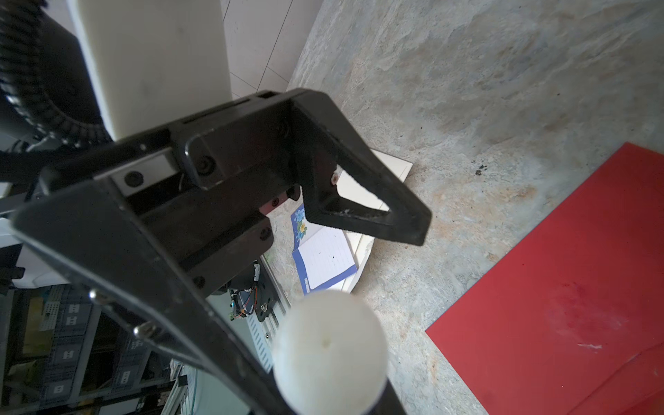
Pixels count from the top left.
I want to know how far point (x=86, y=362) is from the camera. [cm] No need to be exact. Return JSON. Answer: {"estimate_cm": 193}
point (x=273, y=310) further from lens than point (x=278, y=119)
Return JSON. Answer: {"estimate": true}
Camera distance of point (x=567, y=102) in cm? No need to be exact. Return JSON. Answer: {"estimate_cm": 21}
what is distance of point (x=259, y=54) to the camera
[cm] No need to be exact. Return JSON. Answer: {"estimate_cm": 60}
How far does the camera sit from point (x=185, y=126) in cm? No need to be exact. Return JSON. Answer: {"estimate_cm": 9}
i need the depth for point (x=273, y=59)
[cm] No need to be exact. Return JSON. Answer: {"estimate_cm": 62}
